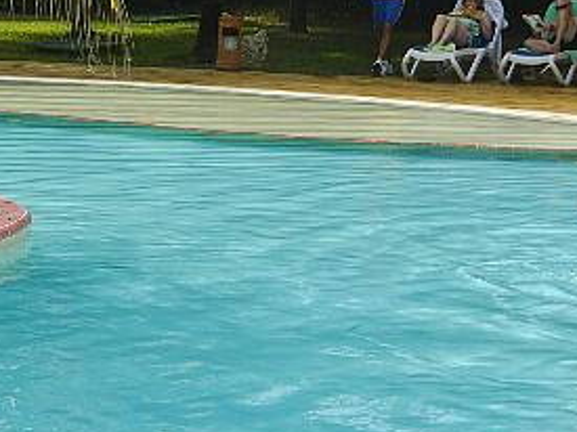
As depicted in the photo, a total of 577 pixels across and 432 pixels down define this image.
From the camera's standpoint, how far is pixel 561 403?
8.50m

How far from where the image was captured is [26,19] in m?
32.9

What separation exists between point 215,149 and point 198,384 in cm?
805

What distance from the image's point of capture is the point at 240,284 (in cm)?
1102

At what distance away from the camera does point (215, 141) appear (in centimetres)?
1706

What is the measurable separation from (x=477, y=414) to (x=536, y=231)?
473 centimetres

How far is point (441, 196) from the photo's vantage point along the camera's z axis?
47.3 ft

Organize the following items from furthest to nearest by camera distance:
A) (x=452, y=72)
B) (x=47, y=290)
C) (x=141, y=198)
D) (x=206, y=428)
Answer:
1. (x=452, y=72)
2. (x=141, y=198)
3. (x=47, y=290)
4. (x=206, y=428)

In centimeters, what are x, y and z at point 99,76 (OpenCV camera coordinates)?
(-220, -163, 2183)

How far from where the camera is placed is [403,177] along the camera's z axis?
15.3m

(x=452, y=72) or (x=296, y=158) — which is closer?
(x=296, y=158)

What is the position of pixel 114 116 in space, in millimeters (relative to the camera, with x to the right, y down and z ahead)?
(-1710, -979, 18379)

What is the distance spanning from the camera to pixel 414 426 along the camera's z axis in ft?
26.6

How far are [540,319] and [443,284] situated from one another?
3.66 feet

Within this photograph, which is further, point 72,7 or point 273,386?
point 72,7

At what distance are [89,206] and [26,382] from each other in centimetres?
508

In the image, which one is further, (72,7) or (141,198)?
(141,198)

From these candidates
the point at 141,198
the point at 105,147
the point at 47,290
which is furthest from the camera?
the point at 105,147

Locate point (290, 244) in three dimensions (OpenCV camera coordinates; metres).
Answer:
(0.01, 0.19, 12.33)

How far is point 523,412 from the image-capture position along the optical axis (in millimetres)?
8349

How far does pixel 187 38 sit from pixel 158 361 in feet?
62.8

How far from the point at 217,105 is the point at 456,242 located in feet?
22.5

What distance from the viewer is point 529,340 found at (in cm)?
969
